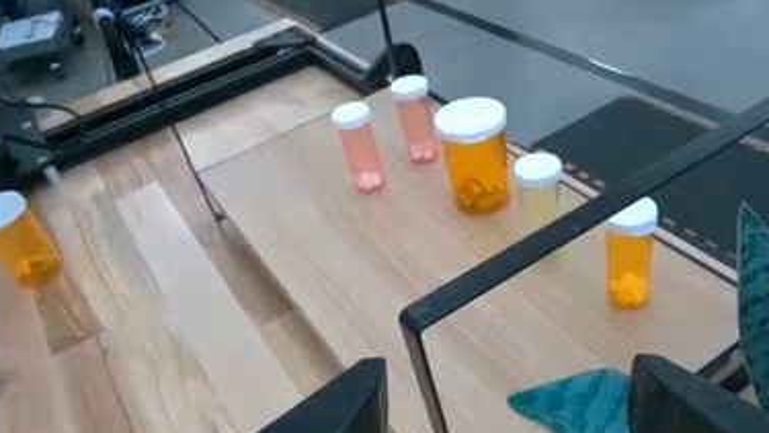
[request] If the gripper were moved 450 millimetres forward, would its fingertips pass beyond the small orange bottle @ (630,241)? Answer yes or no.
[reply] Yes
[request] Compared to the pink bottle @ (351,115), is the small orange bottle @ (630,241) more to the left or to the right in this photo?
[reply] Right
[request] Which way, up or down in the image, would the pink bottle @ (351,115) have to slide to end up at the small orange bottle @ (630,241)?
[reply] Down
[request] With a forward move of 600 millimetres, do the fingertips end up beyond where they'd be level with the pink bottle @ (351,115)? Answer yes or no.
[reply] Yes
